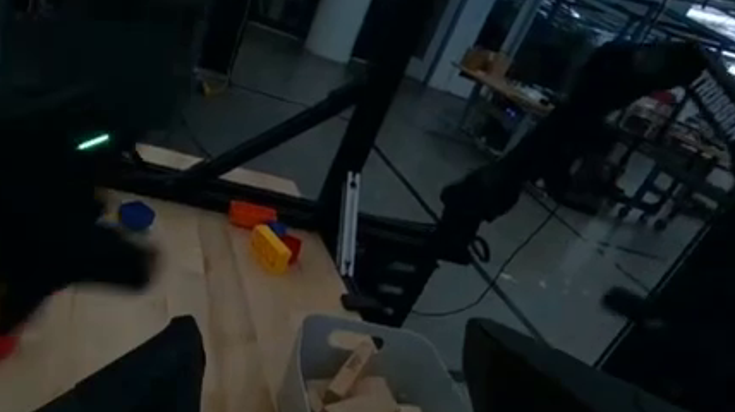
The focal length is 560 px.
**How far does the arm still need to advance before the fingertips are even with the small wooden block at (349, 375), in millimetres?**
around 319 mm

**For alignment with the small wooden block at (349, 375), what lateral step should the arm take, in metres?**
right by 0.040 m

